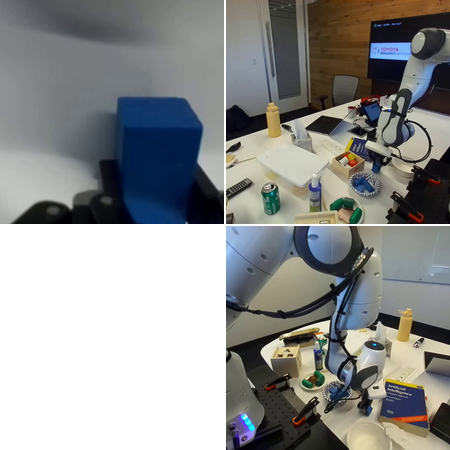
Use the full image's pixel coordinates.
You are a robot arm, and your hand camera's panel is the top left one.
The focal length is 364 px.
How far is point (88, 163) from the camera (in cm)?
18.8
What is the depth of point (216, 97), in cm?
18.4
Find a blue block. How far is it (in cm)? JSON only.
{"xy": [160, 155], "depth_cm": 14.4}
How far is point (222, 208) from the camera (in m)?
0.12
